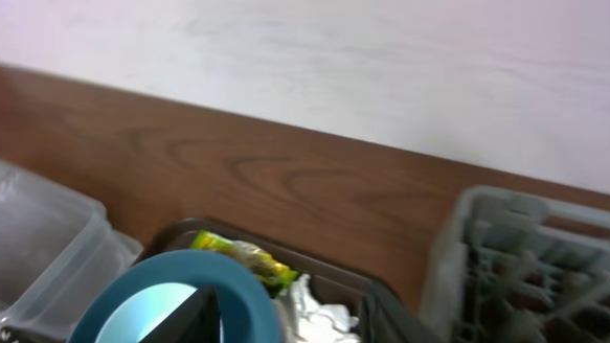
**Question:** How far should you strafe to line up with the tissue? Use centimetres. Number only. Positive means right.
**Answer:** 3.3

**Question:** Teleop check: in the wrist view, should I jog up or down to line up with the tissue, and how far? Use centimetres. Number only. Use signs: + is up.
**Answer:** -18.5

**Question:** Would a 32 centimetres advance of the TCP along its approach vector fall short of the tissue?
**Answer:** no

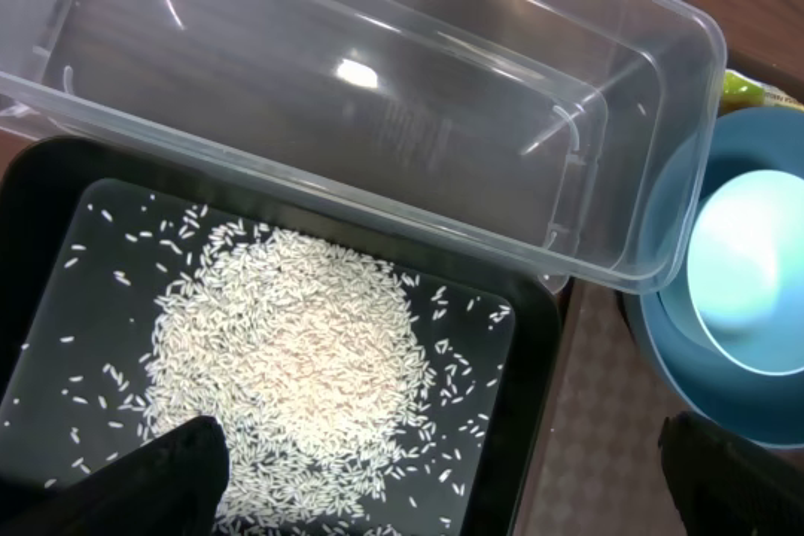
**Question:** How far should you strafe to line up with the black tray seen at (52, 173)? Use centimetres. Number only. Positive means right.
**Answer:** -18.8

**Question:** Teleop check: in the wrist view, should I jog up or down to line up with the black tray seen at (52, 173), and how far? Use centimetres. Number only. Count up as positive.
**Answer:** 1.2

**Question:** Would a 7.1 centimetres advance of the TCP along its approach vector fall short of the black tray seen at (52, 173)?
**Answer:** yes

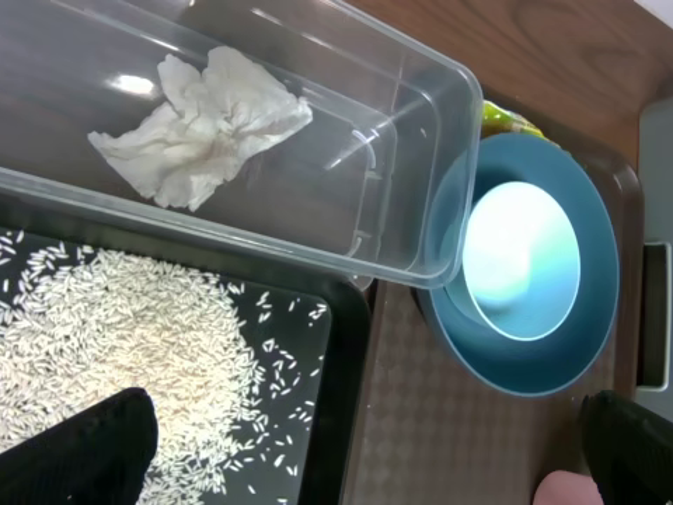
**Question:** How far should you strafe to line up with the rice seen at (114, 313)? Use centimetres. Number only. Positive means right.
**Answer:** -14.4

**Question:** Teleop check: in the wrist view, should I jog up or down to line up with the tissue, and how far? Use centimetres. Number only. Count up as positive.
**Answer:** 2.8

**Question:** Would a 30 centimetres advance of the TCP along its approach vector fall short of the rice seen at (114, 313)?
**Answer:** no

